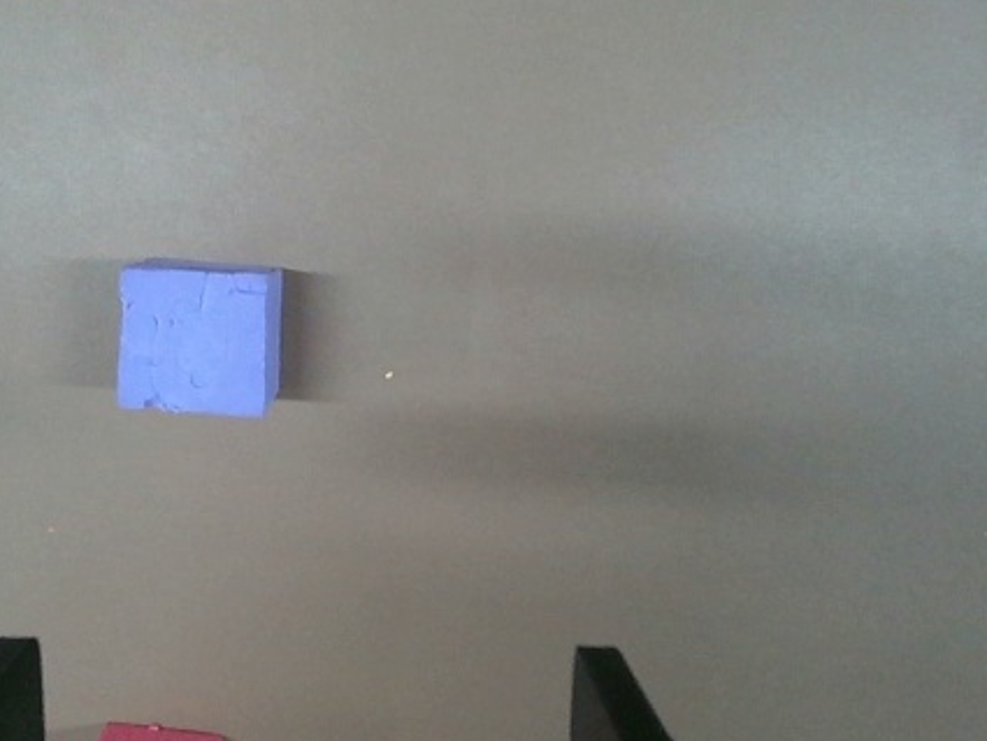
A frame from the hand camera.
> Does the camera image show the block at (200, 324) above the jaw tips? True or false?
true
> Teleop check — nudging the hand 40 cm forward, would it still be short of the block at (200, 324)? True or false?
false
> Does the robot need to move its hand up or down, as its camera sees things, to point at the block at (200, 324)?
up
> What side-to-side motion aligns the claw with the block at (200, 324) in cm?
left 5.6 cm
